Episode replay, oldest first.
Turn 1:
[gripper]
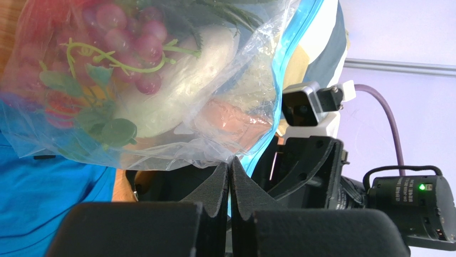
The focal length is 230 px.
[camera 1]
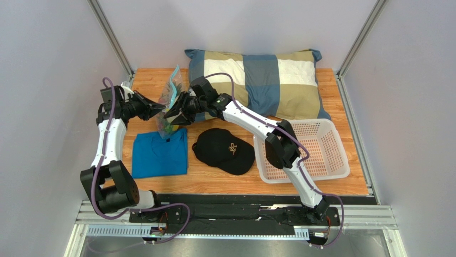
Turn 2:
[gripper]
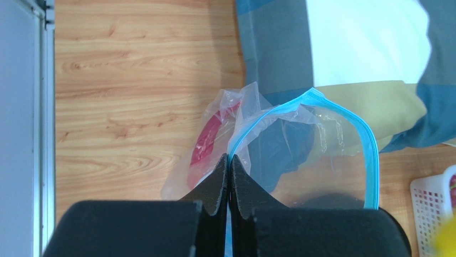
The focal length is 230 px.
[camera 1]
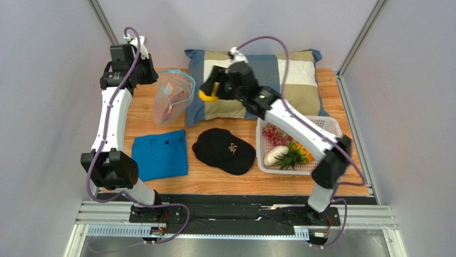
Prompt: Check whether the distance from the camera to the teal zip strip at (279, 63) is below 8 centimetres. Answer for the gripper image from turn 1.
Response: nope

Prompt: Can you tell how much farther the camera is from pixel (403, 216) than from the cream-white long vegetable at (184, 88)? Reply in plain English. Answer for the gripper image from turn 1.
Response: The front-to-back separation from the cream-white long vegetable at (184, 88) back to pixel (403, 216) is 5.6 centimetres.

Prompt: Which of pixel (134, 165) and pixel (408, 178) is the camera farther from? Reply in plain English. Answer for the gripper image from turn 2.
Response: In terms of distance to the camera, between pixel (134, 165) and pixel (408, 178) the larger belongs to pixel (408, 178).

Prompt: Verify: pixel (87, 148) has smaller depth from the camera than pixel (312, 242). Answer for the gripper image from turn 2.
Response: nope

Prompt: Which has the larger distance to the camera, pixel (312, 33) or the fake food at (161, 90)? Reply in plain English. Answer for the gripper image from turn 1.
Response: From the camera's viewpoint, the farther of pixel (312, 33) and the fake food at (161, 90) is pixel (312, 33).

